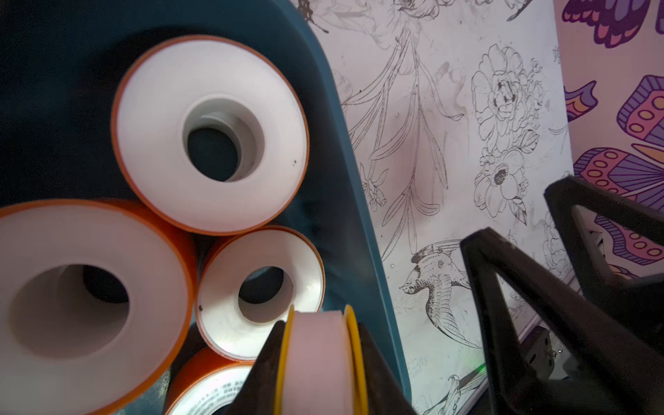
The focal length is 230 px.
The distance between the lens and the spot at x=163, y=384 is 0.131 metres.
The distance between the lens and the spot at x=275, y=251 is 0.120 metres.
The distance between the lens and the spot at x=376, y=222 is 0.190 metres.
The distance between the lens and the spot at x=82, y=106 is 0.103 metres.
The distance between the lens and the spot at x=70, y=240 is 0.072 metres.
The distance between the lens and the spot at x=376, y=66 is 0.180 metres.
